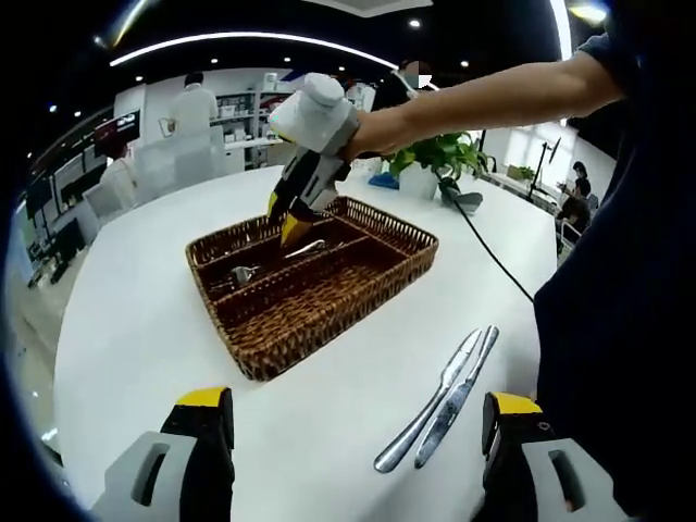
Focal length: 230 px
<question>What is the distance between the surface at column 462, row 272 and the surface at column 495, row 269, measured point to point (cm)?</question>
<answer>It's about 10.1 cm.</answer>
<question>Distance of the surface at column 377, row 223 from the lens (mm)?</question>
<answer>Close to 459 mm.</answer>
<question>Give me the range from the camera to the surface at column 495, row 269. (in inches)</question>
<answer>16.9 in or so.</answer>
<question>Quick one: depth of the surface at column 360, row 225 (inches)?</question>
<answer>The surface at column 360, row 225 sits about 18.9 in away.</answer>
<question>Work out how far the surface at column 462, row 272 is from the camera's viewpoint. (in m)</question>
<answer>The depth is 0.401 m.</answer>
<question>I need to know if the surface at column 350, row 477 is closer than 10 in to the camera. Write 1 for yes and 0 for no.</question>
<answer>1</answer>
